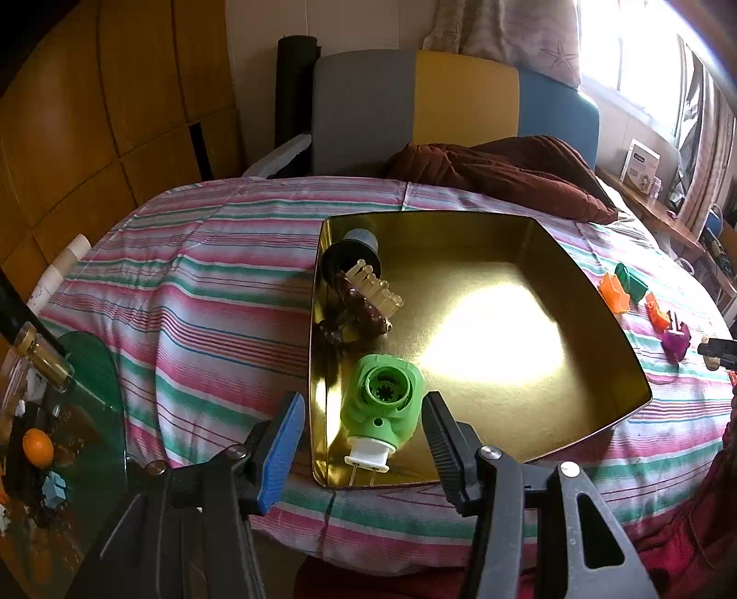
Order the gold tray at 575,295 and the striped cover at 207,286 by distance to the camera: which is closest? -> The gold tray.
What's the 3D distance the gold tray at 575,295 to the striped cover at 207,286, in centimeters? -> 43.7 cm.
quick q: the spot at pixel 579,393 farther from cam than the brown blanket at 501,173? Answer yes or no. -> No.
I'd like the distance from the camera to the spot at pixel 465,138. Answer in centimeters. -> 79.2 cm.
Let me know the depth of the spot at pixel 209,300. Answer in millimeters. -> 302 mm.
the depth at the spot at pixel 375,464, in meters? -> 0.150 m.
